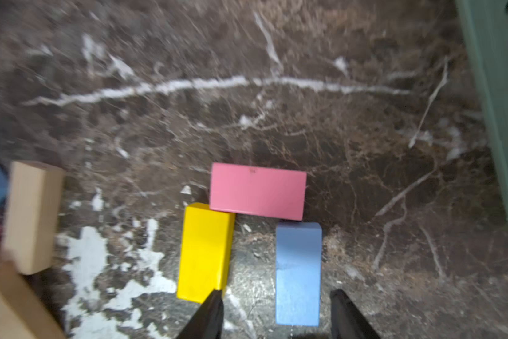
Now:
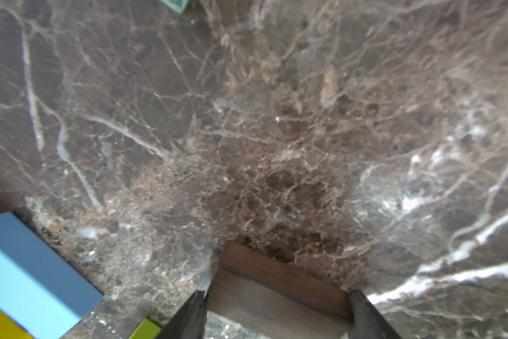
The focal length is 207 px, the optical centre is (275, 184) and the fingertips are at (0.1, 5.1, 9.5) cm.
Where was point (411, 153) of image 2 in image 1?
out of view
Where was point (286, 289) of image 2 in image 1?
out of view
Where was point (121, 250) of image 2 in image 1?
[360, 296]
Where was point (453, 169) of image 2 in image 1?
out of view
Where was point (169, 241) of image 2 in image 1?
[395, 315]
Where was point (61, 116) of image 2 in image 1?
[407, 214]
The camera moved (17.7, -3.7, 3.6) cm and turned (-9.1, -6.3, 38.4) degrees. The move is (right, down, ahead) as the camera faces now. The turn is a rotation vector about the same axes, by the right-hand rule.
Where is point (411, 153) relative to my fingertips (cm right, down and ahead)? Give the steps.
In image 1: out of view, so can't triangulate
Depth: about 8.1 cm
Right of the camera = (x - centre x) * depth / focal length = (411 - 275) * 8.1 / 207 = 5.3 cm
Down from the camera = (y - centre y) * depth / focal length = (153 - 184) * 8.1 / 207 = -1.2 cm
From the fingertips = (right, down, depth) - fingertips = (5.3, -1.2, 8.1) - (0.1, 5.1, 9.5) = (5.2, -6.3, -1.4) cm
Between the fingers? no
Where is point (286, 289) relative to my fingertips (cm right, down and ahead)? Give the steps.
In image 1: out of view, so can't triangulate
Depth: about 8.8 cm
Right of the camera: about 0.5 cm
Down from the camera: about 4.2 cm
From the fingertips = (right, down, depth) - fingertips = (0.5, 4.2, 8.8) - (0.1, 5.1, 9.5) = (0.4, -0.9, -0.7) cm
Between the fingers? maybe
